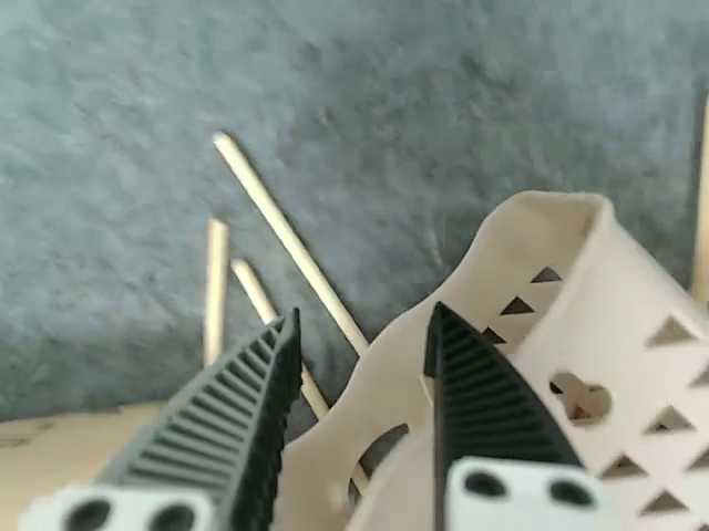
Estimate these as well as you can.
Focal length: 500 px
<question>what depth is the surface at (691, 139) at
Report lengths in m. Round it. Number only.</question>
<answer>0.19</answer>
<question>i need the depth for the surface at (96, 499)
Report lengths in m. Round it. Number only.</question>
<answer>0.07</answer>
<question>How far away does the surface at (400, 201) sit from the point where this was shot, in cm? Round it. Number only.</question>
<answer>19</answer>
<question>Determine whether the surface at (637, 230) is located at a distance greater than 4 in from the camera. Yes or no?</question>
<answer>Yes.</answer>
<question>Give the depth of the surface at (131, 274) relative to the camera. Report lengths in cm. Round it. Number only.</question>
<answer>19</answer>
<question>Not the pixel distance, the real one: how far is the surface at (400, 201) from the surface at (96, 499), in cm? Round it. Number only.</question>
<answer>14</answer>
